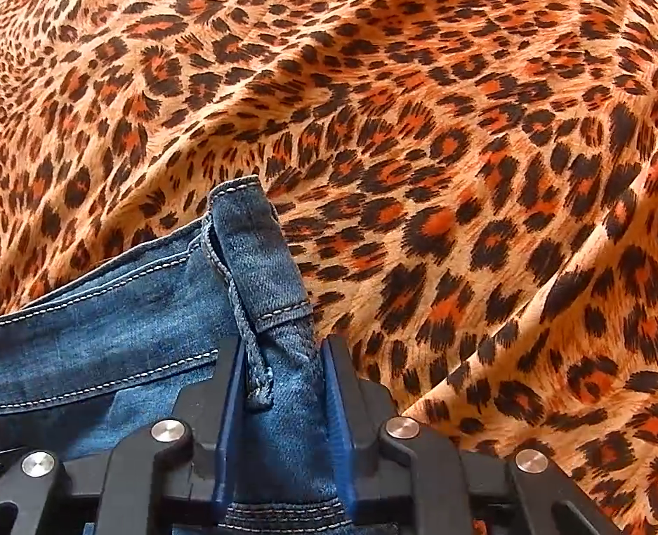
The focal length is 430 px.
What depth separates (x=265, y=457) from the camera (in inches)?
4.35

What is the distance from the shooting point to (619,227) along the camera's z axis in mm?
118

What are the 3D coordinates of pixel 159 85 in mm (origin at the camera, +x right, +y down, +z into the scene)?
(-69, -75, 158)

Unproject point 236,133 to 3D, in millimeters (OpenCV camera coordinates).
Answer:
(-33, -48, 147)

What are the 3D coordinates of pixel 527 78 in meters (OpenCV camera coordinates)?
(0.071, -0.064, 0.130)

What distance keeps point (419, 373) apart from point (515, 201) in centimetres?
6.1

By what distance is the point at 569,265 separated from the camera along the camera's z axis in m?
0.121

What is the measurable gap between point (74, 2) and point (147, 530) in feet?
0.857

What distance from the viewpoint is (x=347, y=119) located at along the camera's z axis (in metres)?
0.142

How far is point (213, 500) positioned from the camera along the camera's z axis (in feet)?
0.216

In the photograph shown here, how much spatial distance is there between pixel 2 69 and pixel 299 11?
0.671 ft

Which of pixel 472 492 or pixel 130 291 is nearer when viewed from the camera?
pixel 472 492

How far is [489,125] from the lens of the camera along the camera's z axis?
132 millimetres

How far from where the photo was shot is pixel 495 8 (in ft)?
0.446

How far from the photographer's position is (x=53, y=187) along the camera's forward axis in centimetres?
16.8

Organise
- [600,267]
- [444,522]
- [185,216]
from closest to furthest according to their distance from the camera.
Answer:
[444,522] < [600,267] < [185,216]

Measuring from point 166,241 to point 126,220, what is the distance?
0.097 ft

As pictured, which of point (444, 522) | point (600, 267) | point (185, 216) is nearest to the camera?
point (444, 522)

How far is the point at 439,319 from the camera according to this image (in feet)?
0.424

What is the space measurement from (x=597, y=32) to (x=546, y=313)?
109 mm

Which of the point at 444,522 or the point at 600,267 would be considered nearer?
the point at 444,522

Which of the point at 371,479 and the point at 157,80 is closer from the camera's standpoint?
the point at 371,479

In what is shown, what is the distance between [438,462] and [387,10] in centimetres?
14.9
